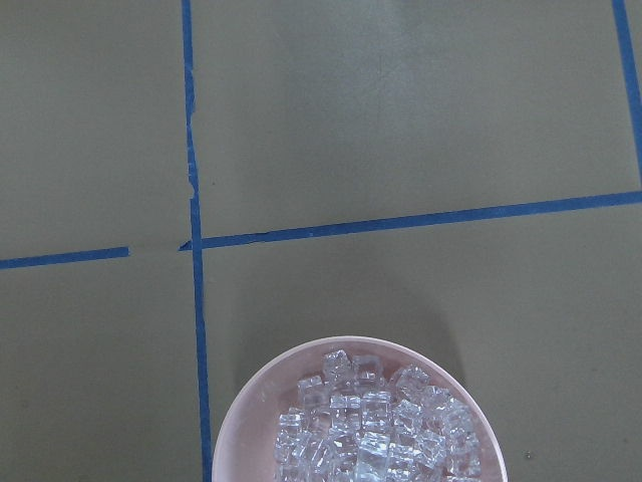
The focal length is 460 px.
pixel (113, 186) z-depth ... 47.6 centimeters.
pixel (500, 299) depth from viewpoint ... 40.3 centimeters.
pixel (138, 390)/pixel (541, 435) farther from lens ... Pixel (138, 390).
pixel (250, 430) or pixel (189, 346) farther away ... Pixel (189, 346).
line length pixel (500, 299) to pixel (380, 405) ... 13.8 centimeters.
